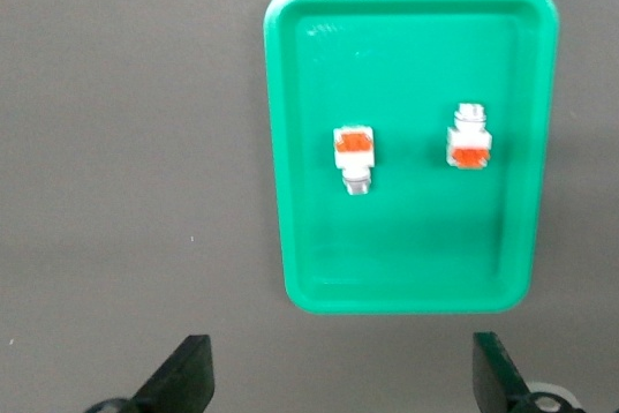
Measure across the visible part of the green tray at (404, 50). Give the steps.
Real span ≈ 26.4 cm
Edge pixels: (272, 148), (545, 148)
Apparent span = 545 - 272 = 273 px
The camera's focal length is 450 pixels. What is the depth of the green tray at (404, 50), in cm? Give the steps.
Distance from the camera = focal length × real span / apparent span = 450 × 26.4 / 273 = 43.5 cm
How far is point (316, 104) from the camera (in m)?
0.446
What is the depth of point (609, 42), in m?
0.428
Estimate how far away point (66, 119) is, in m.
0.450
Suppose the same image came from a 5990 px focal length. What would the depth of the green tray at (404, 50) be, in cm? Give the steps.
Distance from the camera = focal length × real span / apparent span = 5990 × 26.4 / 273 = 579.3 cm
